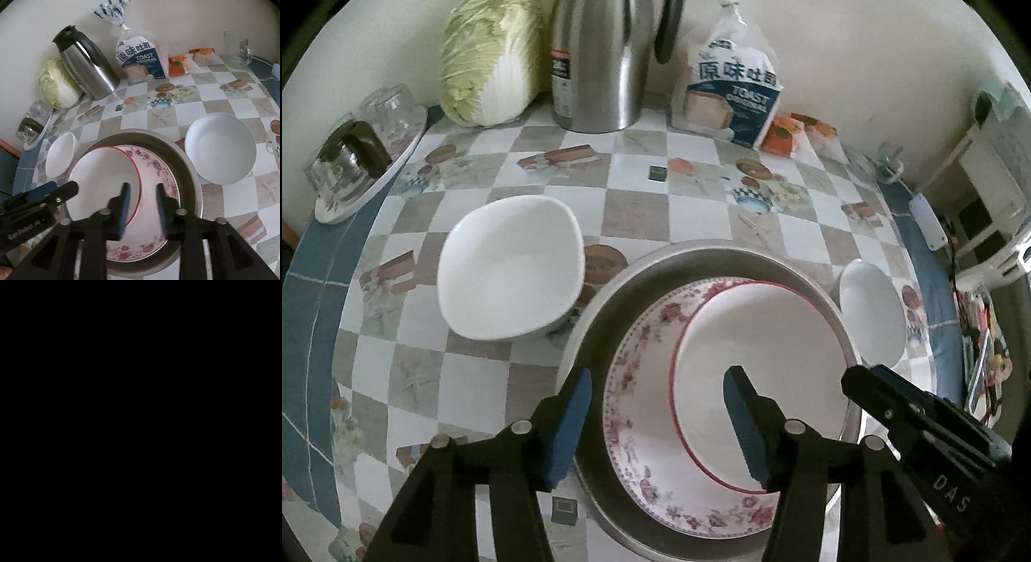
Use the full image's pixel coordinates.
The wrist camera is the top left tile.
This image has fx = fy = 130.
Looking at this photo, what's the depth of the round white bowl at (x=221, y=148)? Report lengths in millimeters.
187mm

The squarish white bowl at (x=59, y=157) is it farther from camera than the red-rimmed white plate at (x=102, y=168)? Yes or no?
yes

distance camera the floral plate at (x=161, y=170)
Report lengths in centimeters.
18.4cm

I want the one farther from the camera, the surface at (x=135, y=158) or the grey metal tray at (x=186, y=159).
the surface at (x=135, y=158)

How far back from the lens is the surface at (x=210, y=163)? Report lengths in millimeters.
185mm

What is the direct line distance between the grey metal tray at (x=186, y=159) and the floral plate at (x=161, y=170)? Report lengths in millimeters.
41mm

